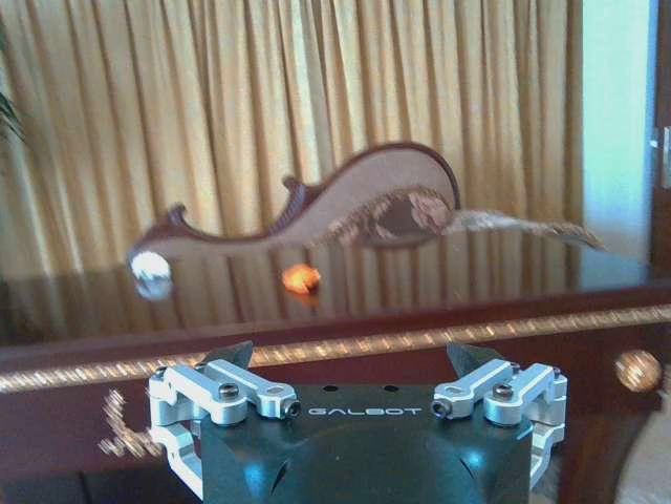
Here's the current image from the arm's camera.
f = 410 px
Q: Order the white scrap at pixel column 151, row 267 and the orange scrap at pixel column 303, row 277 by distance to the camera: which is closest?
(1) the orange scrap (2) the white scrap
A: (1)
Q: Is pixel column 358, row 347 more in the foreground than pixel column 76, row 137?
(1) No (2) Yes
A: (2)
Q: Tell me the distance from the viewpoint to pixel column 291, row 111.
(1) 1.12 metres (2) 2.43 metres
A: (2)
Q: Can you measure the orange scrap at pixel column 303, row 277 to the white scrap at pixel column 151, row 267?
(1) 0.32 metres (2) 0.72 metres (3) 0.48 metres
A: (1)
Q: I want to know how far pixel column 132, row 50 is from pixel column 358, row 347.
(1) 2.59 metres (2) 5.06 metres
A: (1)
